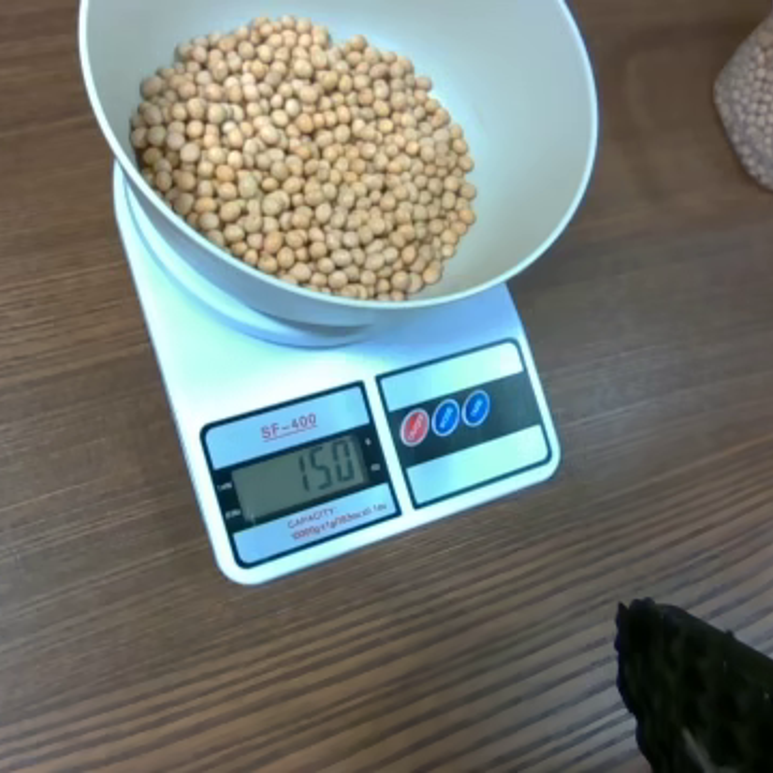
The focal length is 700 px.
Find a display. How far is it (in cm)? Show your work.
Location: (295, 479)
Edges: (239, 497), (361, 456)
Size in the image = √((361 - 239)² + (497 - 456)²) = 129 px
Physical size ≈ 5.0 cm
Distance = focal length × physical size / size in the image = 700 × 5.0 / 129 = 27.1 cm
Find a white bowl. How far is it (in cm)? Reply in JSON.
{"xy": [499, 52], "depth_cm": 26.4}
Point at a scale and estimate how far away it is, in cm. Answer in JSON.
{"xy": [361, 430], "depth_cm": 27.5}
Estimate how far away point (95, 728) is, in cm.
24.6
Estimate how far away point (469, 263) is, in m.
0.253
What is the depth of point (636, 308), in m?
0.342
